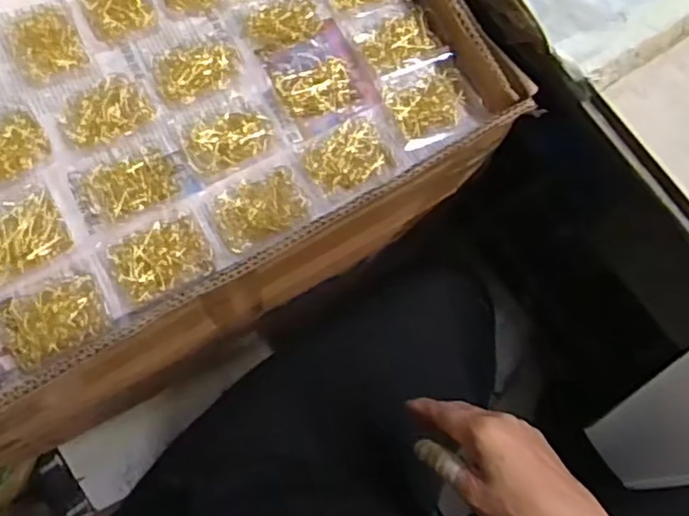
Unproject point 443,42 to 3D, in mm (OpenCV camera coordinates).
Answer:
(83, -183, 536)

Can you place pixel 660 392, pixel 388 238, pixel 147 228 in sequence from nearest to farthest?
pixel 147 228 → pixel 660 392 → pixel 388 238

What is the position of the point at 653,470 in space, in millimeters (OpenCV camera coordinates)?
(245, 168, 535)

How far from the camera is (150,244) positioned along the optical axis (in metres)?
0.457

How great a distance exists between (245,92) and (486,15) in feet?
0.673

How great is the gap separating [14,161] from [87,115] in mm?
66

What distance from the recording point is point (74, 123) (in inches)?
19.13

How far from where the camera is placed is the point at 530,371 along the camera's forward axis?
1147mm

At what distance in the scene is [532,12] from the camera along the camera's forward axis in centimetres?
49.3

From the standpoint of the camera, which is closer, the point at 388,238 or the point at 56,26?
the point at 56,26

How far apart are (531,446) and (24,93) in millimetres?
459

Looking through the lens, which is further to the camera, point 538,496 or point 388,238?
point 388,238

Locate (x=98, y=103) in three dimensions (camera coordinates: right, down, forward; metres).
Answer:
(-0.195, -0.123, 0.489)

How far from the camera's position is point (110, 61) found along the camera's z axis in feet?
1.693

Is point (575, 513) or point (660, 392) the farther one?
point (660, 392)

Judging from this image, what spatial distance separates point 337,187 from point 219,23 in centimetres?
18.4

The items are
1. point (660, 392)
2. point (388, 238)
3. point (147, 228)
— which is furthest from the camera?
point (388, 238)

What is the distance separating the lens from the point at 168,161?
0.490m

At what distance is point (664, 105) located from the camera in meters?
0.493

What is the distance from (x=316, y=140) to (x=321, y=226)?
90mm

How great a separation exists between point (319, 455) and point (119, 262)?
0.762ft

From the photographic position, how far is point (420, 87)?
52.3cm

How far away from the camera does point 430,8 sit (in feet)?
1.761
